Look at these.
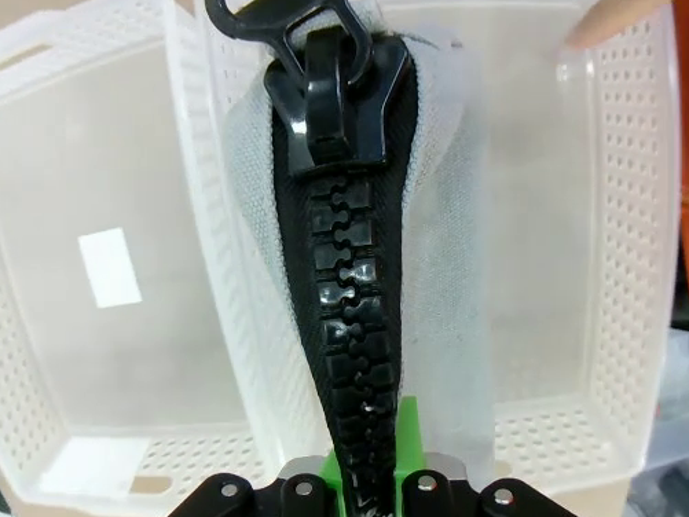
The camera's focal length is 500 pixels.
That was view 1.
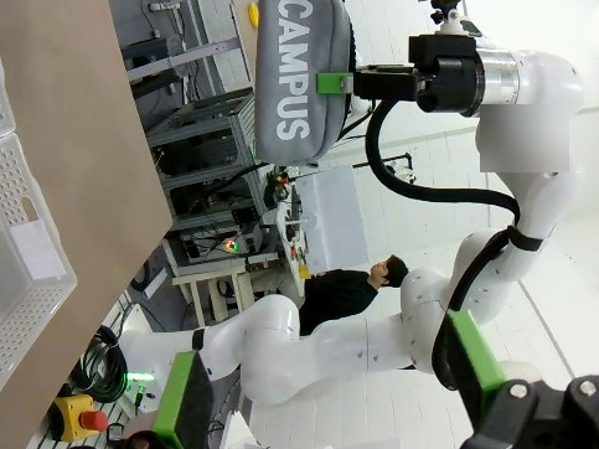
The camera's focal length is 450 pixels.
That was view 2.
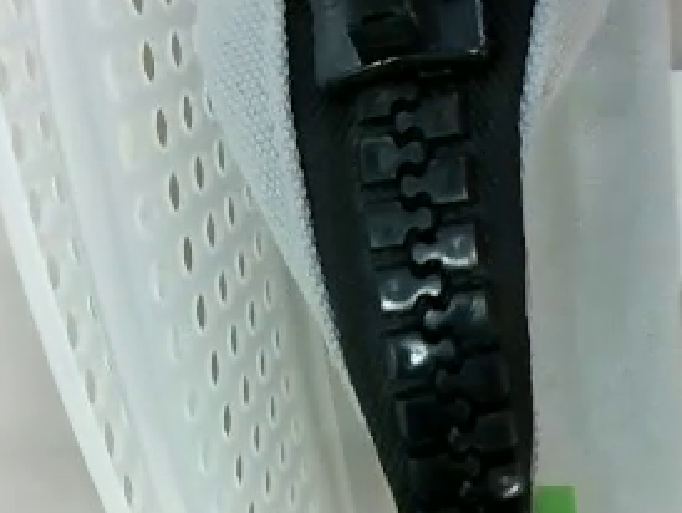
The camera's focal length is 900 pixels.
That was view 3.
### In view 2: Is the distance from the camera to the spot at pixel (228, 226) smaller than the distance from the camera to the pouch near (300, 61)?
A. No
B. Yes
A.

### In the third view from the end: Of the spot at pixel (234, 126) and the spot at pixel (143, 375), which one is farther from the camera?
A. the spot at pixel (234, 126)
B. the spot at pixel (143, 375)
B.

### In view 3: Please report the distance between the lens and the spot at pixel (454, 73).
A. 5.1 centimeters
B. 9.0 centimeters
B.

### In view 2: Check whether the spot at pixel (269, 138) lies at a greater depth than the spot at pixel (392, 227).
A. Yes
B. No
B.

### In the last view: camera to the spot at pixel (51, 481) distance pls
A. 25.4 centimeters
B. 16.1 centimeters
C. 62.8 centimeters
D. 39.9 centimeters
A.

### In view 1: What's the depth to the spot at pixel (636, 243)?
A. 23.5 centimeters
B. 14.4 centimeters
A.

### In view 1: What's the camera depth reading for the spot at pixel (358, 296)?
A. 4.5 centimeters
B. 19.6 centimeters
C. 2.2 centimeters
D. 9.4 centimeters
D.

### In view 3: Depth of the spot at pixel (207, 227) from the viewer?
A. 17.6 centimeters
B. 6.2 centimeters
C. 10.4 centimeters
A.

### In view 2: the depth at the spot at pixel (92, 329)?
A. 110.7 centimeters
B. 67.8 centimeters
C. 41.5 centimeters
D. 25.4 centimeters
B.

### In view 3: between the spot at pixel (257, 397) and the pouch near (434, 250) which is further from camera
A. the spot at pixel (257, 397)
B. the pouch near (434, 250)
A.

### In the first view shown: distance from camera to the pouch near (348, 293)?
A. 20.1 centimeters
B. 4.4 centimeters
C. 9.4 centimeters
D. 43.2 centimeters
C.

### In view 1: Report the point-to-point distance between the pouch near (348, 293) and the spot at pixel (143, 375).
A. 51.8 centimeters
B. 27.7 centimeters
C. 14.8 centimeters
B.

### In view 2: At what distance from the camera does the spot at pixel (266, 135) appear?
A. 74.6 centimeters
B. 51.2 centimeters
B.

